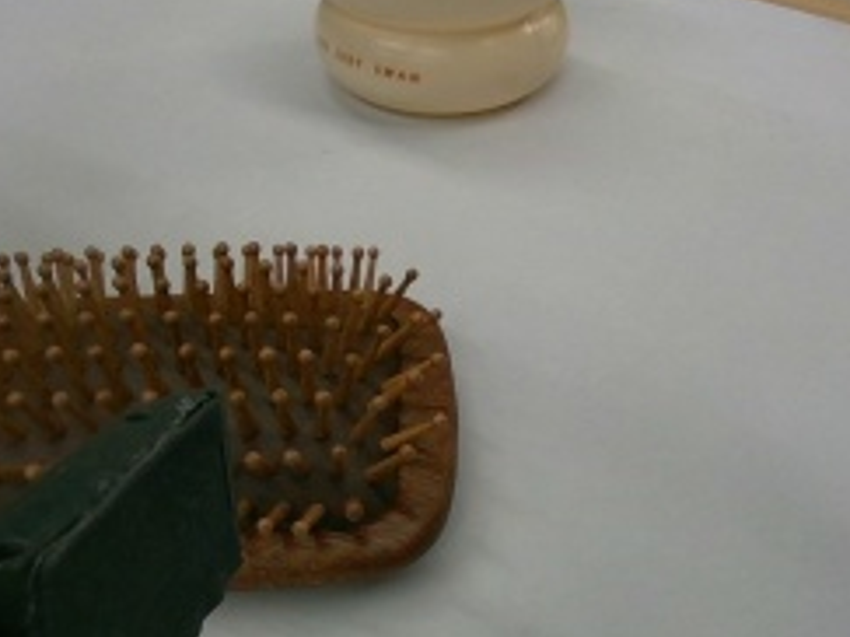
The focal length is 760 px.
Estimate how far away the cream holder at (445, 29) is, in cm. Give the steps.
Physical span ≈ 9.5 cm
Edges: (320, 33), (564, 33)
Span in pixels = 564 − 320 = 244 px
Depth = focal length × physical span / span in pixels = 760 × 9.5 / 244 = 29.6 cm
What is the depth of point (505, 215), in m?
0.254
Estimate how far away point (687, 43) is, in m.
0.351
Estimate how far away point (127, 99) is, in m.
0.302
